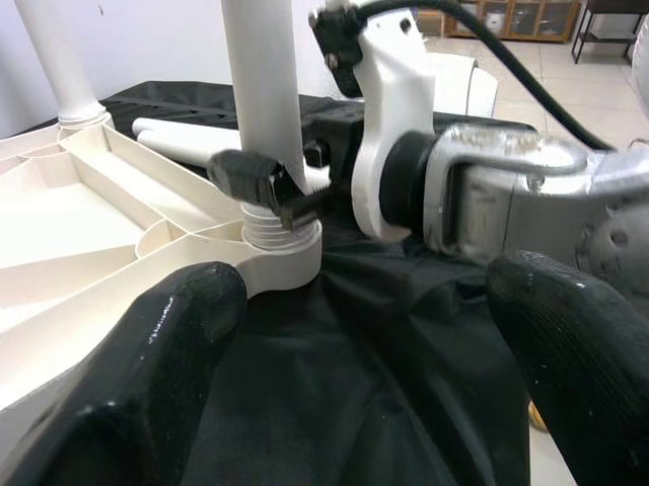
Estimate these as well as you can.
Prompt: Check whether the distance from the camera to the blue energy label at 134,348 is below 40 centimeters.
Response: no blue energy label in view

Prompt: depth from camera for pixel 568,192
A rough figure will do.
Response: 14 centimeters

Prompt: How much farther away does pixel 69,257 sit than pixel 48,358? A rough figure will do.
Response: 6 centimeters

